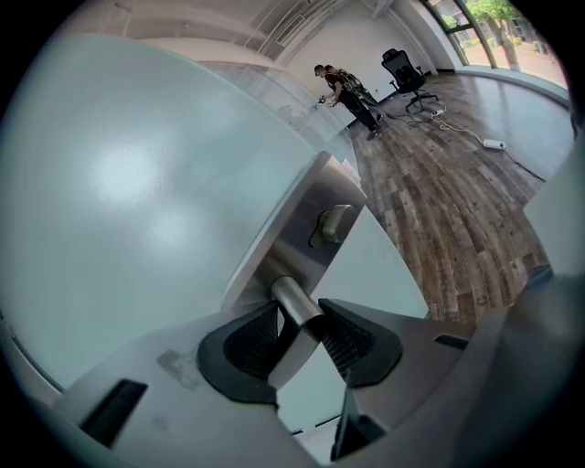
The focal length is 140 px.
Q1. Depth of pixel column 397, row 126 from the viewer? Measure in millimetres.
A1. roughly 1745 mm

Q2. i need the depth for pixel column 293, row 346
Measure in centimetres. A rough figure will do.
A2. roughly 8 cm

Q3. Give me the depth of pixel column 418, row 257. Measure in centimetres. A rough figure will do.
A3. roughly 78 cm

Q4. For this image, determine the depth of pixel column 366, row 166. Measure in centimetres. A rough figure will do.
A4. roughly 195 cm

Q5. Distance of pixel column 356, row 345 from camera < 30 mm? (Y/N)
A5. N

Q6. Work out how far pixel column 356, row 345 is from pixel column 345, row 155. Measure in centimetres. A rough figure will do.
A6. roughly 241 cm

